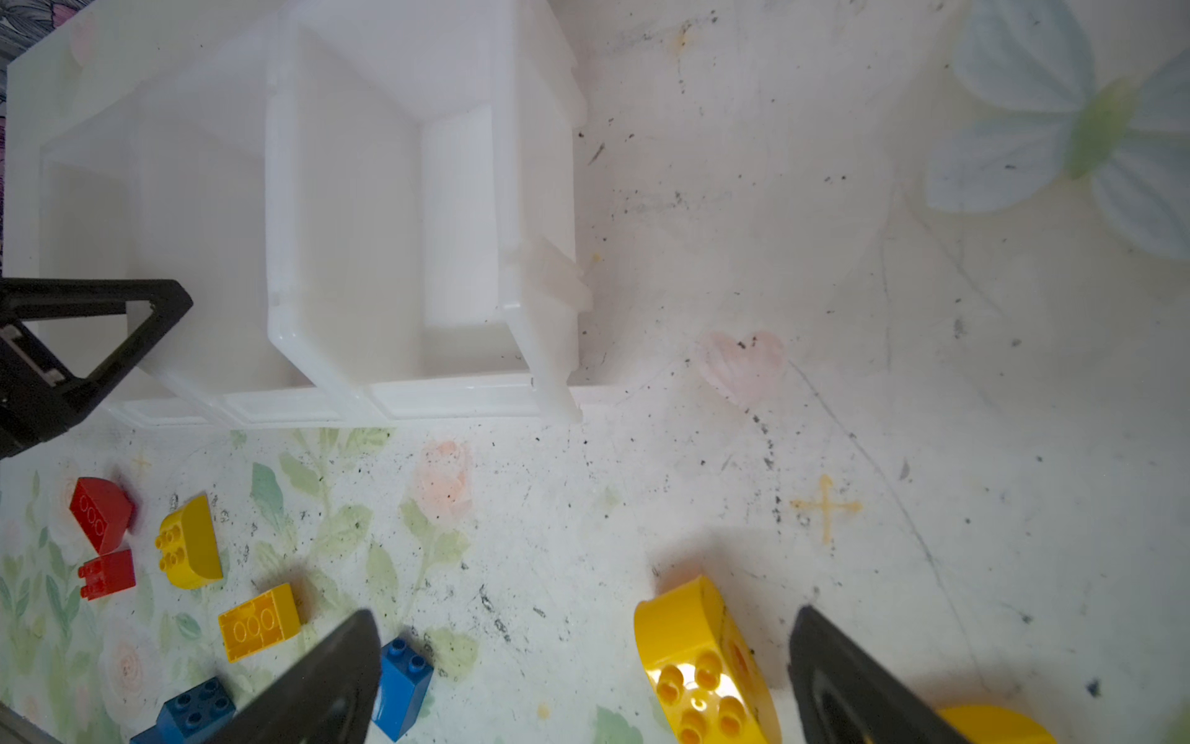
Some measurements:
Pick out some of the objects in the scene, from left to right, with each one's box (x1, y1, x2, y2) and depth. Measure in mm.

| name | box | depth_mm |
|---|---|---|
| white plastic bin | [39, 0, 591, 427] | 211 |
| red toy brick | [69, 477, 133, 556] | 351 |
| red toy brick | [78, 549, 136, 601] | 357 |
| yellow toy brick | [155, 494, 223, 590] | 314 |
| yellow toy brick | [219, 583, 301, 663] | 276 |
| yellow toy brick | [635, 577, 782, 744] | 151 |

